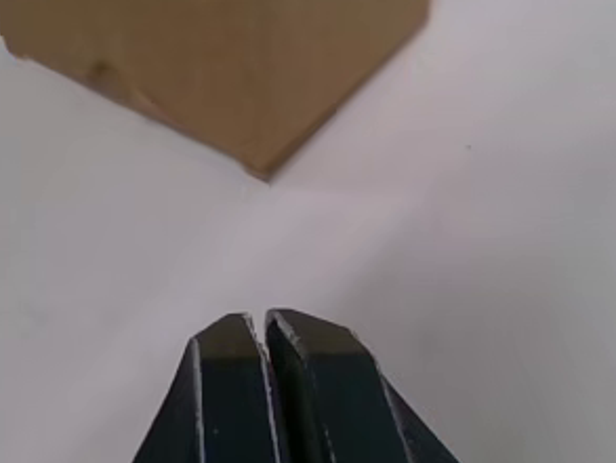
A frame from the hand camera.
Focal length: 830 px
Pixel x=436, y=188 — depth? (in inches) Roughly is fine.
Its depth is about 7 inches.
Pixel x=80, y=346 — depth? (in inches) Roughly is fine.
Its depth is about 7 inches.
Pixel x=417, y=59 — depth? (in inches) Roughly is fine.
Its depth is about 8 inches.
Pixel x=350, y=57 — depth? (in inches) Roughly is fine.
Its depth is about 8 inches.
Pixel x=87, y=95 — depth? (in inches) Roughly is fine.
Its depth is about 8 inches.
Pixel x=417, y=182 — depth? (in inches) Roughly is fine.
Its depth is about 7 inches.
